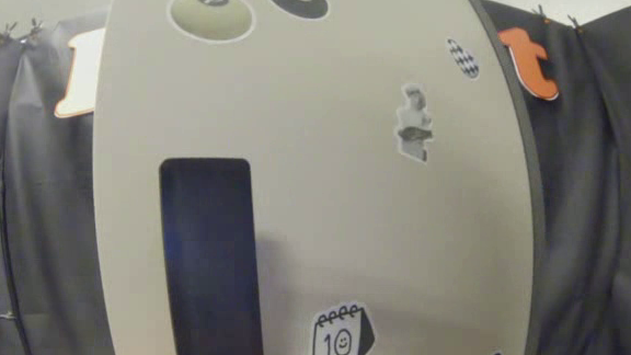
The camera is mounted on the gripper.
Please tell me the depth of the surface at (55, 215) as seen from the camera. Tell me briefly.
The distance from the camera to the surface at (55, 215) is 73.3 cm.
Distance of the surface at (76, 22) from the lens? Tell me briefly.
From the viewpoint of this photo, the surface at (76, 22) is 85.3 cm away.
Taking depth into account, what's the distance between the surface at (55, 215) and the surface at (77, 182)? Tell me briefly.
Between the surface at (55, 215) and the surface at (77, 182), the distance is 11.3 cm.
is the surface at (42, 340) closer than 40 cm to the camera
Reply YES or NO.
NO
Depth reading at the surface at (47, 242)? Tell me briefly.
The surface at (47, 242) sits 71.5 cm from the camera.
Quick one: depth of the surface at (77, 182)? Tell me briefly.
Relative to the camera, the surface at (77, 182) sits at a depth of 75.8 cm.
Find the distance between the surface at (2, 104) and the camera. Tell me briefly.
In camera coordinates, the surface at (2, 104) has a depth of 76.2 cm.
